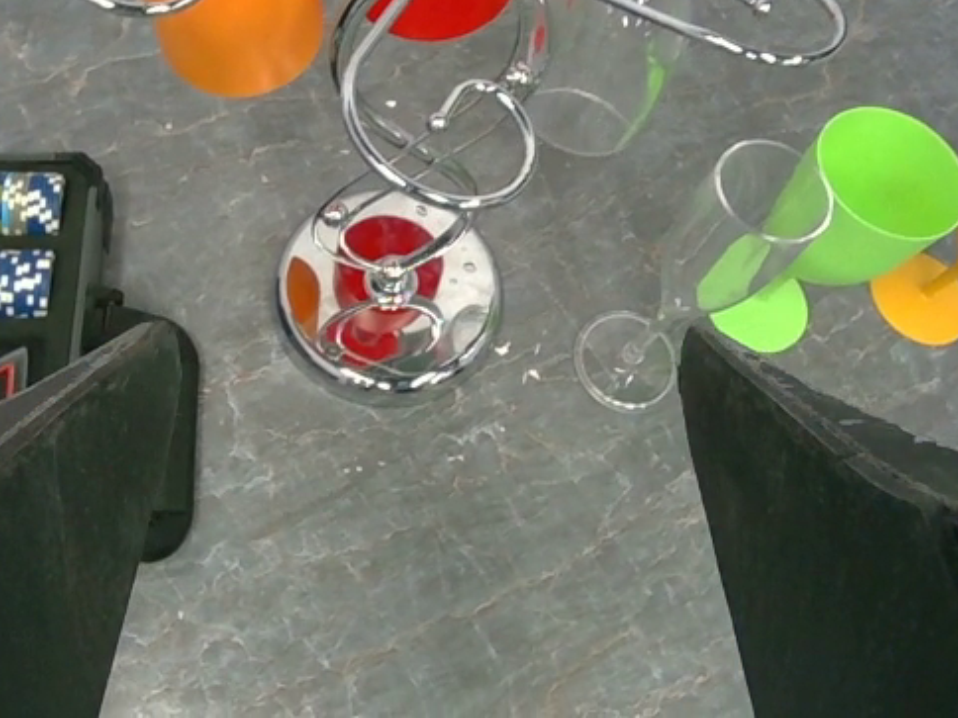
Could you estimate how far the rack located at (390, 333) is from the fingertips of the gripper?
Roughly 37.6 cm.
